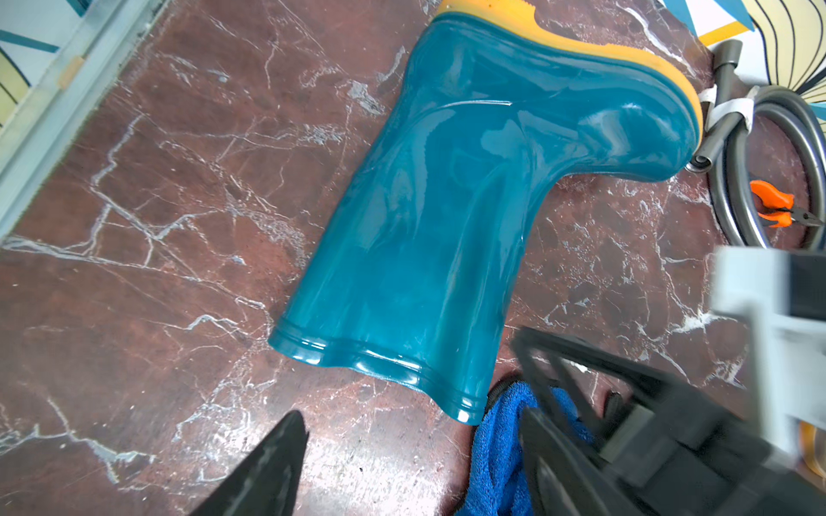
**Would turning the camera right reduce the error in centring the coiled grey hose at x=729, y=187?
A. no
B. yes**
B.

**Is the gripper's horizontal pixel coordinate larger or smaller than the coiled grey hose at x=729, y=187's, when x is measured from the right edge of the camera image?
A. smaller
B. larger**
B.

